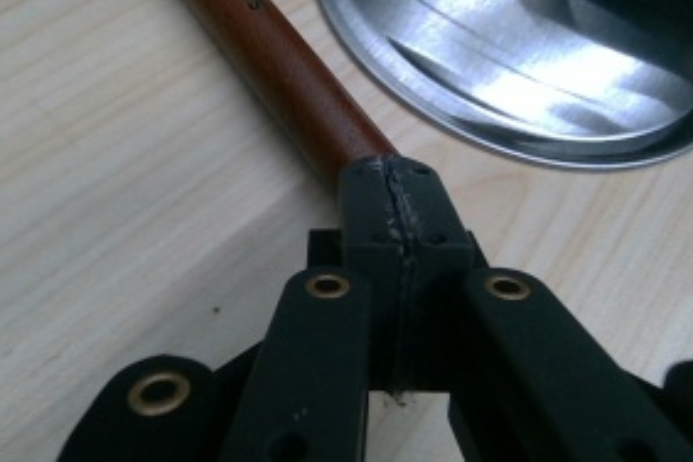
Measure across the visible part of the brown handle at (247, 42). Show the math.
Actual size ≈ 1.6 cm
Endpoints: (229, 58), (280, 15)
Size in pixels = √((280 − 229)² + (58 − 15)²) = 67 px
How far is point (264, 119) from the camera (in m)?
0.142
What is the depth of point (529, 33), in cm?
16.4
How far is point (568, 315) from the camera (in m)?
0.065
